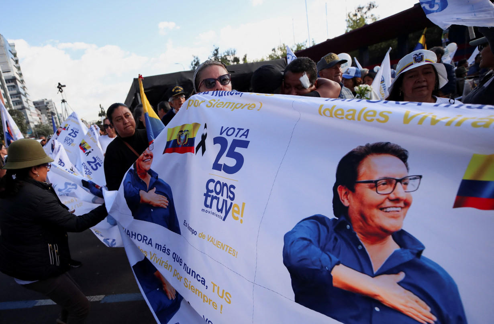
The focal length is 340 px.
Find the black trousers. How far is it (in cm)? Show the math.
Location: (64, 296)
Endpoints: (39, 280), (87, 315)
Span in the image = √((87 - 39)² + (315 - 280)²) = 59 px
Actual span ≈ 32.4 cm
Depth = focal length × actual span / span in the image = 340 × 32.4 / 59 = 186.7 cm
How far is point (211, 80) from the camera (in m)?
1.753
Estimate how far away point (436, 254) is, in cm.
86.1
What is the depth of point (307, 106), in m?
1.134
